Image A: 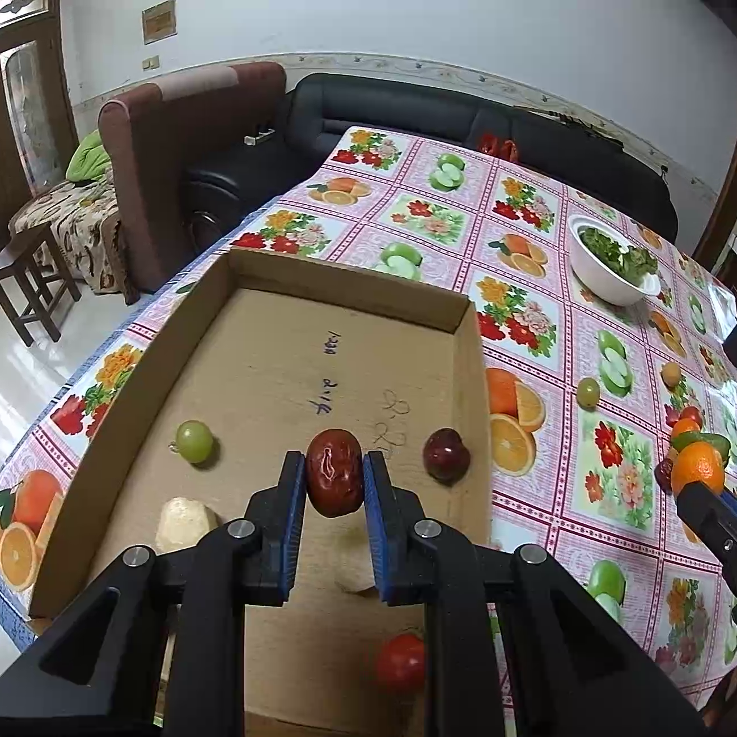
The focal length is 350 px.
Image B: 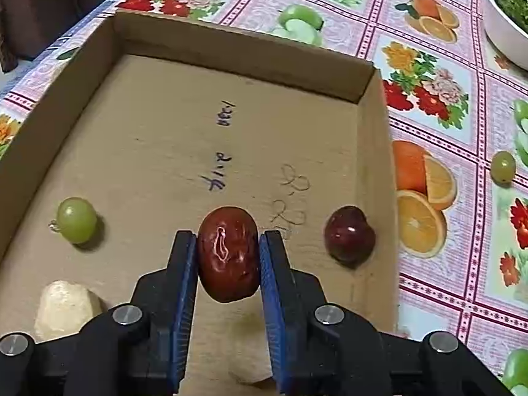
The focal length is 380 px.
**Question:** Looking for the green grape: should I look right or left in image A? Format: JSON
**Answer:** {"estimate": "left"}

